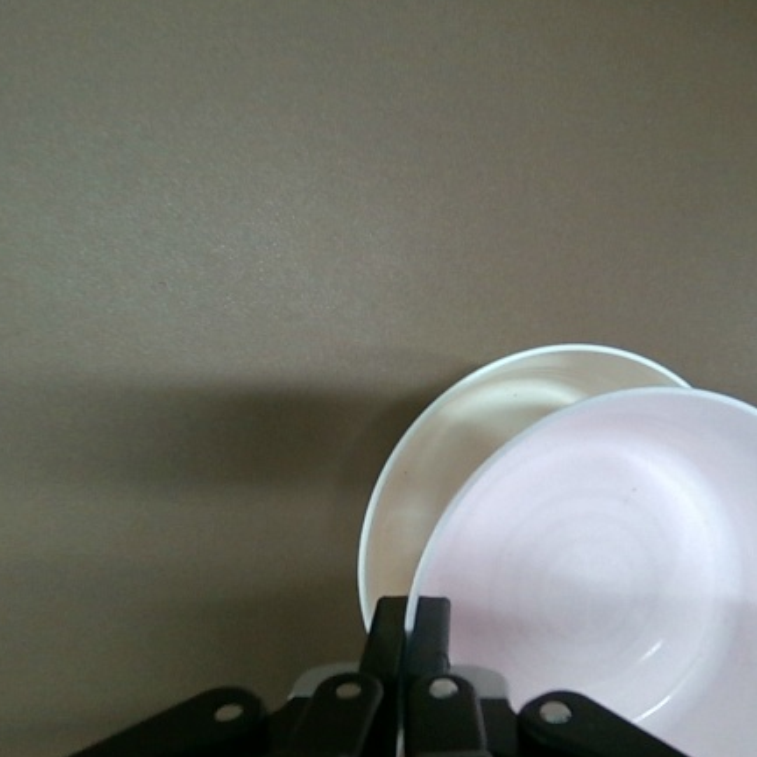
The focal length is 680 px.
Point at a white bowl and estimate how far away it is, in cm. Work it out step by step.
Position in the image: (512, 391)
Edges: (360, 543), (617, 349)
Apparent span = sqrt((617 - 360)^2 + (543 - 349)^2) = 322 px
Physical span ≈ 10.9 cm
Depth = focal length * physical span / apparent span = 680 * 10.9 / 322 = 23.0 cm
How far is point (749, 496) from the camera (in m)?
0.179
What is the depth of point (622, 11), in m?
0.235
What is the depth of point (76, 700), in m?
0.204
